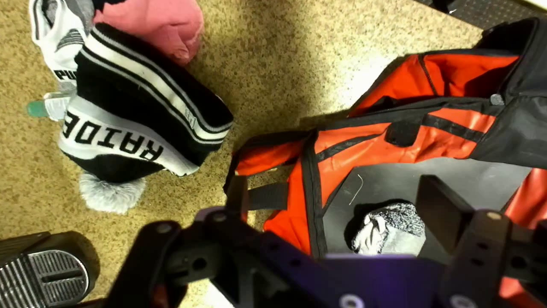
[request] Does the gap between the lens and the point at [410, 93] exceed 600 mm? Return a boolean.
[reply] false
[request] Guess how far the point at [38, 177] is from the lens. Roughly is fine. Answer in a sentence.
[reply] Measured from the camera, the point at [38, 177] is 495 mm away.
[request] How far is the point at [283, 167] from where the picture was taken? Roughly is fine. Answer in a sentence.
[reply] From the viewpoint of this photo, the point at [283, 167] is 458 mm away.
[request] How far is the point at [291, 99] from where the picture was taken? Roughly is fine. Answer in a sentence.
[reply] The point at [291, 99] is at a depth of 441 mm.
